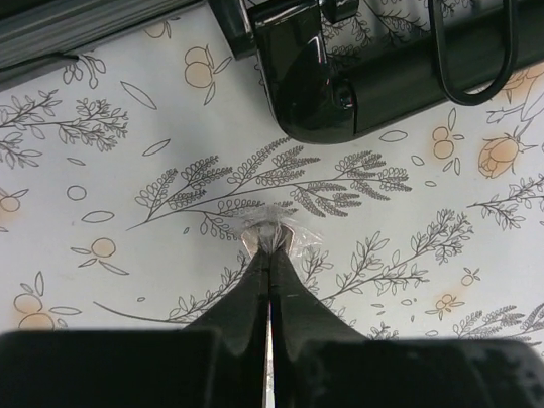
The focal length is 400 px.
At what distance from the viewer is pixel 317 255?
165 millimetres

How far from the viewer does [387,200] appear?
0.16m

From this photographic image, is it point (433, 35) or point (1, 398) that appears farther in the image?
point (433, 35)

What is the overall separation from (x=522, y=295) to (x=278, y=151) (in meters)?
0.14

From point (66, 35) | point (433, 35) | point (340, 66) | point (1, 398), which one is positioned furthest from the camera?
point (340, 66)

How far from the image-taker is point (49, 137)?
0.446 ft

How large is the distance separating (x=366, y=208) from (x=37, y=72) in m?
0.12

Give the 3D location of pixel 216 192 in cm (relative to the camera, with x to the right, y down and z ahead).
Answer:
(-2.1, -0.4, 15.1)

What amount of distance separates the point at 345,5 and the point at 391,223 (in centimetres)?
9.6

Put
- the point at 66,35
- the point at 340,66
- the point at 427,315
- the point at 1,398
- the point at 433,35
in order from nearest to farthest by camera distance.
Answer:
the point at 1,398 < the point at 66,35 < the point at 433,35 < the point at 340,66 < the point at 427,315

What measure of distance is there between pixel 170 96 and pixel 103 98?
22 millimetres

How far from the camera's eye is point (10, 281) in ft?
0.48

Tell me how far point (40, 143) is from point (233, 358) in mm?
126

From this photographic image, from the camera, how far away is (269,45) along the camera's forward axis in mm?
101

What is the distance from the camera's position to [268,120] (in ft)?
0.48

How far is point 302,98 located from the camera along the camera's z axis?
117mm

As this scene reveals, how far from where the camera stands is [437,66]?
0.12m

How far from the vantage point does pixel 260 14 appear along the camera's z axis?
0.09m

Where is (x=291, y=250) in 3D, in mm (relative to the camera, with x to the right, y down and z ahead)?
(8, 19, 162)

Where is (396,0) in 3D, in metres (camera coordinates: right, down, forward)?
(0.044, -0.073, 0.142)

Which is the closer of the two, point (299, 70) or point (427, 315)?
point (299, 70)

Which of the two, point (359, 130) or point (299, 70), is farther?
point (359, 130)

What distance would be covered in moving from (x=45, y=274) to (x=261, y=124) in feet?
0.32
